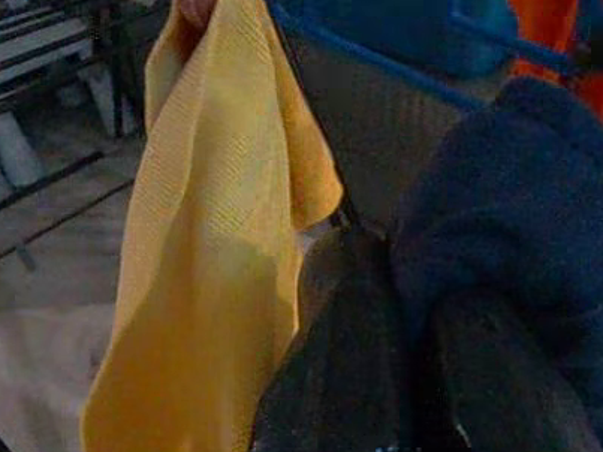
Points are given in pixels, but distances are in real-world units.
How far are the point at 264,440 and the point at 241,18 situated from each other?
0.11 meters

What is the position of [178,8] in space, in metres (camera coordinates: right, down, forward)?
(-0.027, -0.049, 0.139)

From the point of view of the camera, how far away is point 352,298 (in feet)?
0.23

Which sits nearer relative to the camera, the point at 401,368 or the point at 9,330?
the point at 401,368

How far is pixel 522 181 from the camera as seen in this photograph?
76 mm

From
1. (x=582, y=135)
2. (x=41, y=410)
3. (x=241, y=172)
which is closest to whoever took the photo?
(x=582, y=135)

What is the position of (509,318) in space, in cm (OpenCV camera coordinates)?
(2.4, 1.1, 6.8)

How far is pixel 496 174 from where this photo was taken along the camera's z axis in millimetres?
78

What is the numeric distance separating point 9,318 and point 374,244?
1069mm

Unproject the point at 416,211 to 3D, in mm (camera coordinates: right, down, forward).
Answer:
(16, -2, 84)

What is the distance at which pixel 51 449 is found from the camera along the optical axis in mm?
856

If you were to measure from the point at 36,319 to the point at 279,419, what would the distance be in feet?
3.47

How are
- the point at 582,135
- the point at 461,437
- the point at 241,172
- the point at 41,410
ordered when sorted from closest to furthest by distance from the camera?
the point at 461,437, the point at 582,135, the point at 241,172, the point at 41,410

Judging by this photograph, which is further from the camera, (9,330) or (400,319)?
(9,330)

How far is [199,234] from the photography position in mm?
128

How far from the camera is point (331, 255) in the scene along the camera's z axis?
0.08m

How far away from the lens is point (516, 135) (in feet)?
0.26

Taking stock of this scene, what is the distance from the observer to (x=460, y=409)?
59mm

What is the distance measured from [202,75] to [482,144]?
74mm

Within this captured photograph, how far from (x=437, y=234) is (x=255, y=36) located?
8.7 cm

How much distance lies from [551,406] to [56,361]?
100.1cm

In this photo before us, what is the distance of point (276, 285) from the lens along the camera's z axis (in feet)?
0.44
